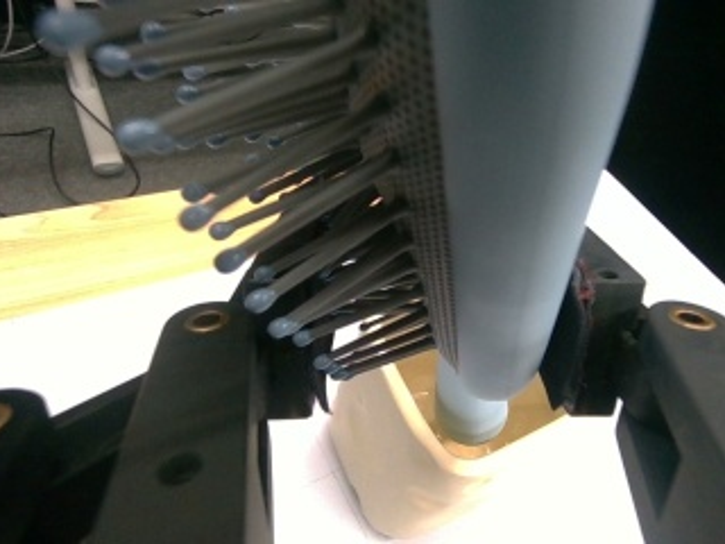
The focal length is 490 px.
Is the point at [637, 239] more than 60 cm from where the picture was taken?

No.

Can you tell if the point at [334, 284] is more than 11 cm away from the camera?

No.

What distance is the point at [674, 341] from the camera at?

It's about 7.1 cm away.

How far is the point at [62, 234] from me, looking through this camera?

Estimated at 34.7 cm.

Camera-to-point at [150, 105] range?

Looks like 149.2 cm.

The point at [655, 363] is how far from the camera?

Around 7.2 cm.

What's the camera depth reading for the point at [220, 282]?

Roughly 32.5 cm from the viewpoint.

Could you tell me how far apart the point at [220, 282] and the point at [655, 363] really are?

Roughly 28.7 cm.

